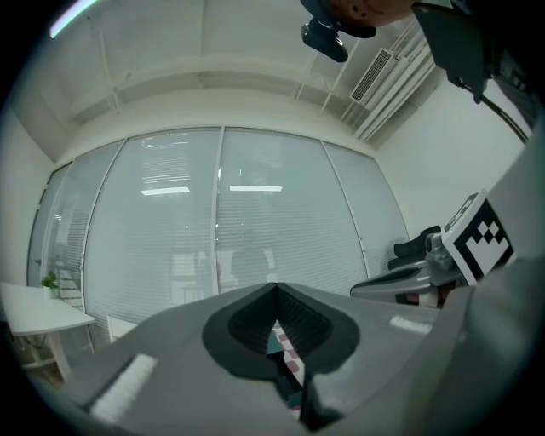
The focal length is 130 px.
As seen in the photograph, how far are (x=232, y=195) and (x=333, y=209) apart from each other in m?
0.739

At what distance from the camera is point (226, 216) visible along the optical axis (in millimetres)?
724

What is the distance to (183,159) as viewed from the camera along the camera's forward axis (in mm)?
778

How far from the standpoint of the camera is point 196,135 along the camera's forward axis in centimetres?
88.8

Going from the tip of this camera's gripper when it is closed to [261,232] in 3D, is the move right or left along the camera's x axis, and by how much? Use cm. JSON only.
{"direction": "left", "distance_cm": 7.8}

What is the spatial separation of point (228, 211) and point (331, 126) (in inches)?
72.18

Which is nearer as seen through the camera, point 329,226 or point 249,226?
point 249,226

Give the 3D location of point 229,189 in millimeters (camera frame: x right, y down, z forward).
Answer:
(-284, -185, 789)

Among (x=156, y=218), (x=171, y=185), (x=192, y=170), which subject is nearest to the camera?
(x=156, y=218)

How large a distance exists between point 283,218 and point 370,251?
78.3 cm

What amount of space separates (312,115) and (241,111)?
1.006m

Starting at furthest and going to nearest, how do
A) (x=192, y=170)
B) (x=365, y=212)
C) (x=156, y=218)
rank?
(x=365, y=212), (x=192, y=170), (x=156, y=218)

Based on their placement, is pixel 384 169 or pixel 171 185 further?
pixel 384 169

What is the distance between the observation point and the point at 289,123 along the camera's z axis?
1.230 metres

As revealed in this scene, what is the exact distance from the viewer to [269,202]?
824 millimetres

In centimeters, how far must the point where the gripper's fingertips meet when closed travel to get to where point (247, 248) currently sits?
61.1

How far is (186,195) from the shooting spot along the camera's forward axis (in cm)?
69.7

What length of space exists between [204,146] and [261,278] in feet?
3.407

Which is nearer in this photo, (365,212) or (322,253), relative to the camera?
(322,253)

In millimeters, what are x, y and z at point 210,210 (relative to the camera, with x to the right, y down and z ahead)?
(-368, -44, 707)

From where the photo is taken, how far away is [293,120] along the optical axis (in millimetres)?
1282

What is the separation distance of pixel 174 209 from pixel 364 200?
60.21 inches

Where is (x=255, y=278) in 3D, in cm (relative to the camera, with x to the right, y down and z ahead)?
(-9.5, 32.4, 64.4)

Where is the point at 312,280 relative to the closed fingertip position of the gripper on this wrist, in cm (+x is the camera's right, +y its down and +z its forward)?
(22.0, 31.9, 59.5)

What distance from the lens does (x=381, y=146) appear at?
160.6 cm

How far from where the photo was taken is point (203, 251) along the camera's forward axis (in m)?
0.618

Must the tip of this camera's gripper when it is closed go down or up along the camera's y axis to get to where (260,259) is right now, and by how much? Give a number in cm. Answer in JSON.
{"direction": "down", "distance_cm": 17.3}
